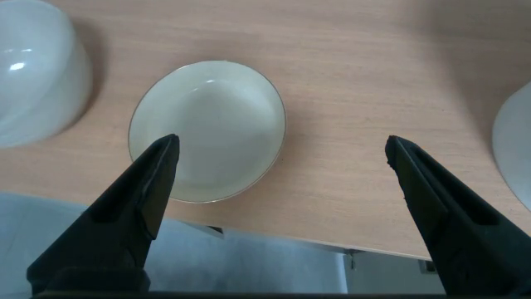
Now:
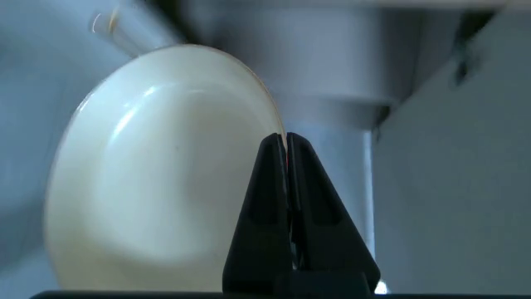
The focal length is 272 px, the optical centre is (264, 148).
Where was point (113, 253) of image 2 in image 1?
out of view
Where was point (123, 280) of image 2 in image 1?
out of view
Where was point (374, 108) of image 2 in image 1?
hidden
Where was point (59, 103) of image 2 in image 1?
[13, 243]
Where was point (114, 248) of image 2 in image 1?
out of view
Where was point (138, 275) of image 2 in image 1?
out of view
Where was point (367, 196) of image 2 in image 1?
out of view
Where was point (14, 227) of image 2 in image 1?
out of view
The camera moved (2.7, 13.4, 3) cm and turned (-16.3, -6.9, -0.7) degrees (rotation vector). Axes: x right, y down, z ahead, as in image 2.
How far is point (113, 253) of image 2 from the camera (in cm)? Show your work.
Same point in image 1: out of view, so can't triangulate
Depth by eye ≈ 15.5 cm
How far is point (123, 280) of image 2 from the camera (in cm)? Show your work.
Same point in image 1: out of view, so can't triangulate
Depth by eye ≈ 14.8 cm
